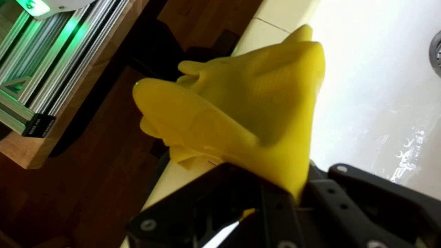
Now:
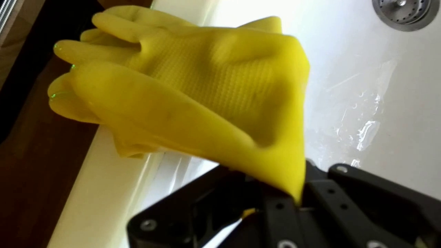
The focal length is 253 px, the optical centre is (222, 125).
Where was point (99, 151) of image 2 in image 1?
[173, 174]
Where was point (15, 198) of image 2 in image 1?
[61, 182]
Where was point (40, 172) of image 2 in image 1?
[86, 161]
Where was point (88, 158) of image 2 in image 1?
[163, 179]
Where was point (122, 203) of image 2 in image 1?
hidden
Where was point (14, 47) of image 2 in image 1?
[101, 66]
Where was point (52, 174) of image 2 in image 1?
[95, 165]
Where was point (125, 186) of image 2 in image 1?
hidden
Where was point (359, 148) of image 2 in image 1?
hidden
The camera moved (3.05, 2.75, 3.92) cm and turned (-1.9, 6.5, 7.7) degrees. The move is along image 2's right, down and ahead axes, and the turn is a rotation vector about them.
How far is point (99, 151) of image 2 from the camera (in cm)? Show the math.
Match in image 1: (173, 174)
Lens distortion: small
With the camera's turn undone = (173, 174) rotated by (1.9, -6.5, -7.7) degrees = (150, 175)
Parallax in x = 150 - 99 = 51 px
Pixels from centre = 150 - 222 = -72 px
Depth = (focal length · move right - pixels from centre · move ahead) / parallax = (253 · 3.05 - (-72) · 3.92) / 51 = (771.65 - (-282.24)) / 51 = 1053.89 / 51 = 20.7 cm
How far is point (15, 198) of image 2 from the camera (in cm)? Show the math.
Match in image 1: (61, 182)
Lens distortion: small
With the camera's turn undone = (61, 182) rotated by (1.9, -6.5, -7.7) degrees = (29, 202)
Parallax in x = 29 - 15 = 14 px
Pixels from centre = 29 - 222 = -193 px
Depth = (focal length · move right - pixels from centre · move ahead) / parallax = (253 · 3.05 - (-193) · 3.92) / 14 = (771.65 - (-756.56)) / 14 = 1528.21 / 14 = 109.2 cm
